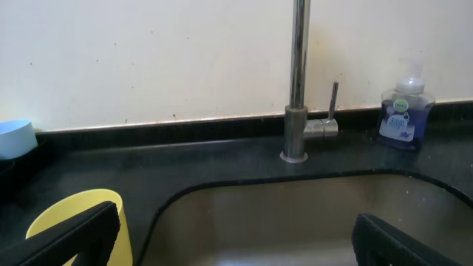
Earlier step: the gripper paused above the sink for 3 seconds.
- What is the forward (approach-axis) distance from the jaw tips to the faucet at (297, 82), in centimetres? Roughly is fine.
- 31 cm along the approach axis.
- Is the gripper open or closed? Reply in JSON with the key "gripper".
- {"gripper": "open"}
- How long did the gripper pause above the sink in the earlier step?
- It paused for 3 seconds.
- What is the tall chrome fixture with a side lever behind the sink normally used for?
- It is normally used to supply running water and control its flow.
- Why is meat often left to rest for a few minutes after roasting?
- Resting helps the meat keep its juices when it is cut.
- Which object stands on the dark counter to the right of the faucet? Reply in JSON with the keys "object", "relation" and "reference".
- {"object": "soap bottle", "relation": "to the right of", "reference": "faucet"}
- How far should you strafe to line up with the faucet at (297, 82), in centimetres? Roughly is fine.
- Roughly 9 cm right.
